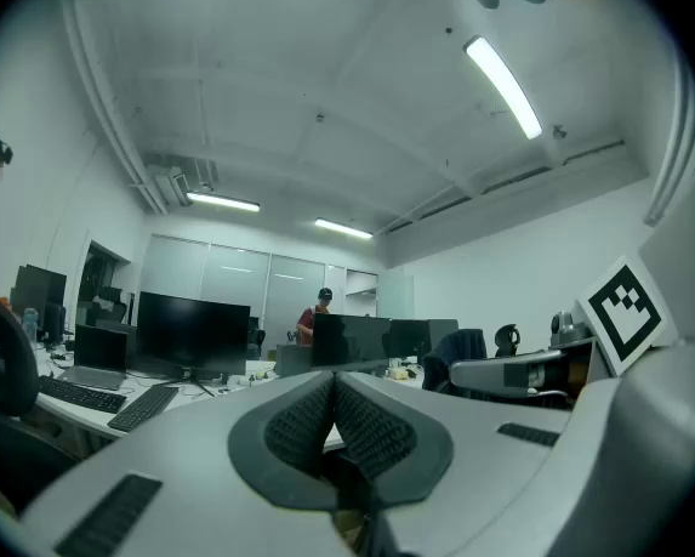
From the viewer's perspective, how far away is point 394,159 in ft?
8.984

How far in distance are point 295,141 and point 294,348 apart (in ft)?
9.634

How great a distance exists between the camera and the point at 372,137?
2345mm

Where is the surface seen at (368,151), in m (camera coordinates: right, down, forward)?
(0.353, -2.032, 2.603)

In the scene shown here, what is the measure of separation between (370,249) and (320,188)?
6.980ft

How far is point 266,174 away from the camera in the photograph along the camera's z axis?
3.056 m

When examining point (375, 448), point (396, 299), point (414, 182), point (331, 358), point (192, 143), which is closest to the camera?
point (375, 448)

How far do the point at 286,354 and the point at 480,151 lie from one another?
12.028ft

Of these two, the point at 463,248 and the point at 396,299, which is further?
the point at 396,299

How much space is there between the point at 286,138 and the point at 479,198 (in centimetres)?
359.5

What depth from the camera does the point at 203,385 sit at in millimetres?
753

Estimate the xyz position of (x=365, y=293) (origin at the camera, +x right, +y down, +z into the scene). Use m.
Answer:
(0.460, 0.366, 4.614)

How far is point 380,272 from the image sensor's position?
498.5 cm

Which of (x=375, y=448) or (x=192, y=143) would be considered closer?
(x=375, y=448)

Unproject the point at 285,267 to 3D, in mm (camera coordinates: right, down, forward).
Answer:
(-1298, -234, 3724)

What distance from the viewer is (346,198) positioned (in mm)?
3870

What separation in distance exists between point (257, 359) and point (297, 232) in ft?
9.716

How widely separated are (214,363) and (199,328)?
0.199 metres

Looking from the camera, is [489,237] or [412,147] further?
[489,237]

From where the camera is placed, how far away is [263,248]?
11.683ft

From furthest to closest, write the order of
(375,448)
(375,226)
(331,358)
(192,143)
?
(375,226) > (192,143) > (331,358) > (375,448)

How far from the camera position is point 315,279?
401.5 cm

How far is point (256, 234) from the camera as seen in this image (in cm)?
353.4
